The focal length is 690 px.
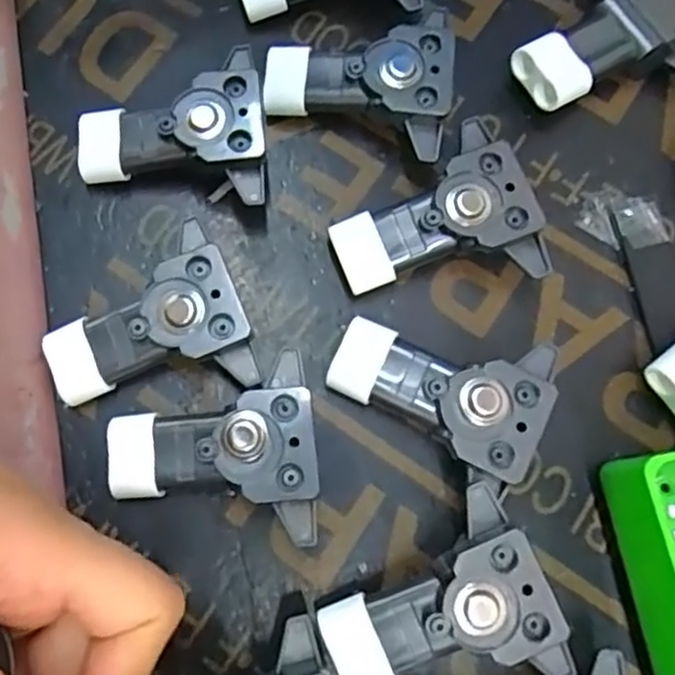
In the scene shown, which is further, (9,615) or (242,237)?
(242,237)

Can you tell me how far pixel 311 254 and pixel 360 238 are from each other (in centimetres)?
2.0

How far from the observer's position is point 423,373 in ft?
0.740

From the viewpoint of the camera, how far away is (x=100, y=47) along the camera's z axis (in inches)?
9.79

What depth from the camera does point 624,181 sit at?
260mm

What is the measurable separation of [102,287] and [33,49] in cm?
10.1

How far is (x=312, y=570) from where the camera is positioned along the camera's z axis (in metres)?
0.227

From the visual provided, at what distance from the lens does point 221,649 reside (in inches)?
8.70

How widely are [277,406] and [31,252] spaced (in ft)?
0.329

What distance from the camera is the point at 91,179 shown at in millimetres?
233

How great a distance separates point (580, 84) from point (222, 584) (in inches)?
8.17

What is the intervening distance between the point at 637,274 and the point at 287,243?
124 mm

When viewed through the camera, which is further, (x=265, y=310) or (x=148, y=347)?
(x=265, y=310)

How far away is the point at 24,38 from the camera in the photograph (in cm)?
24.9

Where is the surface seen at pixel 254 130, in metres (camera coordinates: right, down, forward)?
(-0.028, -0.069, 0.222)

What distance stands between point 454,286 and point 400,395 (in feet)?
0.157

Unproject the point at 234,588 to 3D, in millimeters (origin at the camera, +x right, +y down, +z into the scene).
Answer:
(-33, 79, 225)

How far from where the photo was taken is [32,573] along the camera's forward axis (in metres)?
0.160

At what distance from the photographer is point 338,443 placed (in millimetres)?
235

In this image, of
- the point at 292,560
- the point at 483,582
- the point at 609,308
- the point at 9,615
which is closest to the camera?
the point at 9,615

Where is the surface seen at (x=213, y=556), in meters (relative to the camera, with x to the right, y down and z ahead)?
(-0.040, 0.070, 0.226)

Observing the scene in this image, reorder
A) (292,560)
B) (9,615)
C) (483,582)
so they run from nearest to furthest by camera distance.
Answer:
(9,615), (483,582), (292,560)
